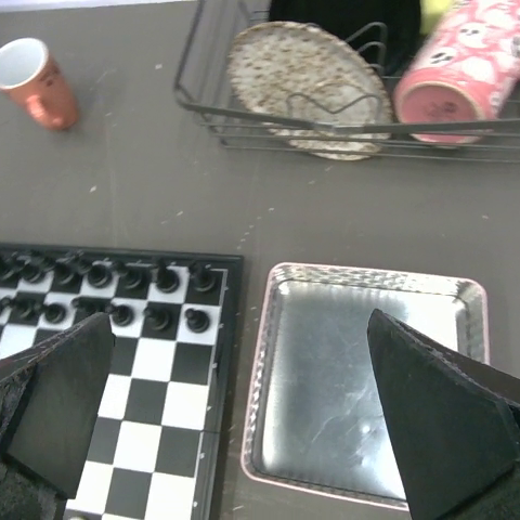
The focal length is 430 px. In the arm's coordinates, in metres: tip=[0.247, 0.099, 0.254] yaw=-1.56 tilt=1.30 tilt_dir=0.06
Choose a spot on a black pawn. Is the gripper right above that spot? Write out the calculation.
Black pawn: pixel (198, 320)
Where the gripper would land: (291, 401)
Gap right in the image ~ -0.076 m
Gap up in the image ~ 0.065 m
Image right, in the arm's axes = (cos(yaw), sin(yaw)) = (cos(-1.56), sin(-1.56)) = (0.011, -1.000)
Image up, in the arm's axes = (-sin(yaw), cos(yaw)) = (1.000, 0.011)
Move = gap right * image right + gap up * image up = -0.076 * (0.011, -1.000) + 0.065 * (1.000, 0.011) = (0.064, 0.077) m
Target = tip + move = (0.247, 0.099) + (0.064, 0.077) = (0.311, 0.176) m
Length of the move = sqrt(0.064**2 + 0.077**2) = 0.100 m
Lined up (within 0.02 m)? 0.100 >= 0.02, so no
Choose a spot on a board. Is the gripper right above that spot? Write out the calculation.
Board: pixel (150, 468)
Where the gripper would land: (291, 401)
Gap right in the image ~ -0.117 m
Gap up in the image ~ -0.054 m
Image right, in the arm's axes = (cos(yaw), sin(yaw)) = (cos(-1.56), sin(-1.56)) = (0.011, -1.000)
Image up, in the arm's axes = (-sin(yaw), cos(yaw)) = (1.000, 0.011)
Move = gap right * image right + gap up * image up = -0.117 * (0.011, -1.000) + (-0.054) * (1.000, 0.011) = (-0.055, 0.116) m
Target = tip + move = (0.247, 0.099) + (-0.055, 0.116) = (0.192, 0.215) m
Length of the move = sqrt((-0.055)**2 + 0.116**2) = 0.128 m
Lined up (within 0.02 m)? 0.128 >= 0.02, so no
